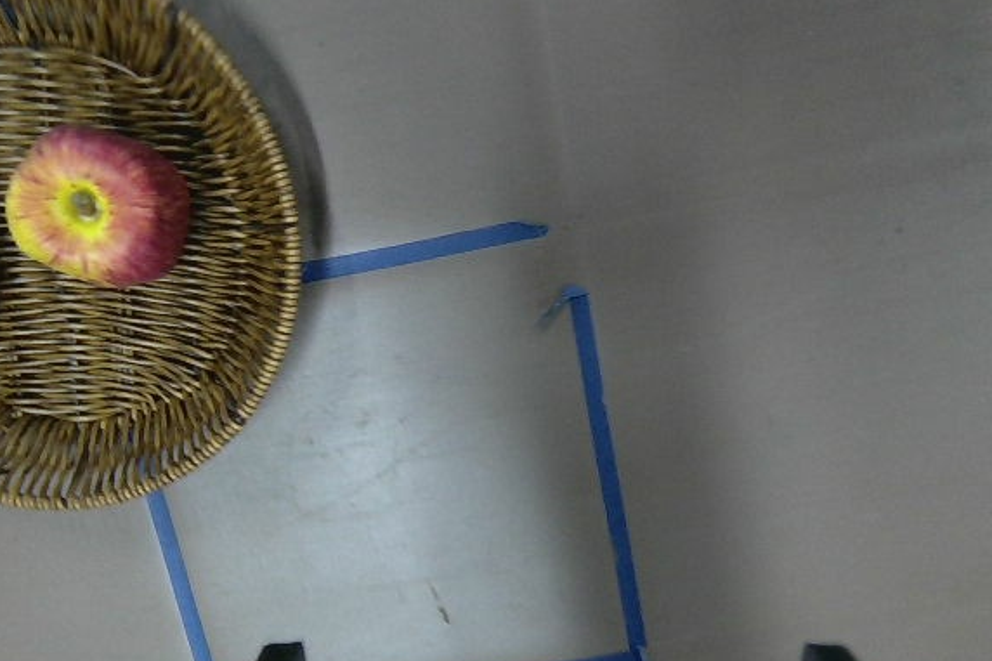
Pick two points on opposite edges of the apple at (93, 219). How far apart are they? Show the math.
Physical size ≈ 6.2 cm
Edge pixels: (75, 276), (122, 136)
Size in pixels = √((122 − 75)² + (276 − 136)²) = 148 px
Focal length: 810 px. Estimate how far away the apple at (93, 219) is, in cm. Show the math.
Distance from the camera = focal length × physical size ÷ size in pixels = 810 × 6.2 ÷ 148 = 33.9 cm
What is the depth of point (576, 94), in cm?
38.3
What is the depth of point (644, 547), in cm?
44.1
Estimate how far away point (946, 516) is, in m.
0.436
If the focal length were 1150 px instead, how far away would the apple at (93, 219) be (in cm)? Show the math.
Distance from the camera = focal length × physical size ÷ size in pixels = 1150 × 6.2 ÷ 148 = 48.2 cm
